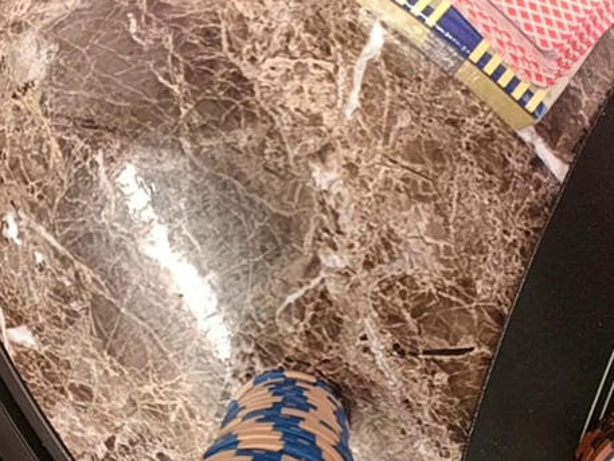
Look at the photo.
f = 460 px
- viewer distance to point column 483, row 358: 13.7cm.
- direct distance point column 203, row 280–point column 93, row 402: 6.5cm.
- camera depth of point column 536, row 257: 13.3cm.
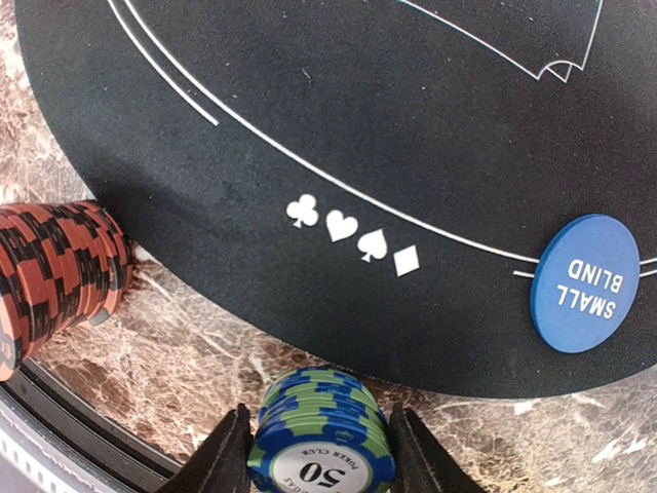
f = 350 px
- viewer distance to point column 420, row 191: 9.4cm.
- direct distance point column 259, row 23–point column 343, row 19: 2.4cm.
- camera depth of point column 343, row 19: 8.5cm.
